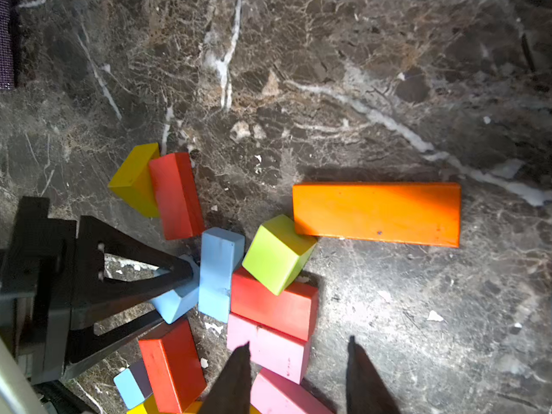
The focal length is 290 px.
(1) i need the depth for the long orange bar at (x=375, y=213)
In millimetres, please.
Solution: 153 mm from the camera.
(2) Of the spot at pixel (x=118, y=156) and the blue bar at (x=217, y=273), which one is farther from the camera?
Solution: The spot at pixel (x=118, y=156) is the farther one.
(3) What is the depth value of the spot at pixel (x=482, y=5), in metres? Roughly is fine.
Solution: Roughly 0.13 m.
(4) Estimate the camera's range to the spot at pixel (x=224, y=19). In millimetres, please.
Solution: About 191 mm.
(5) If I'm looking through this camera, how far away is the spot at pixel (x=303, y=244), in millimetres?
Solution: Around 172 mm.
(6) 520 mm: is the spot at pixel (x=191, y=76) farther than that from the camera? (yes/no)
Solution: no
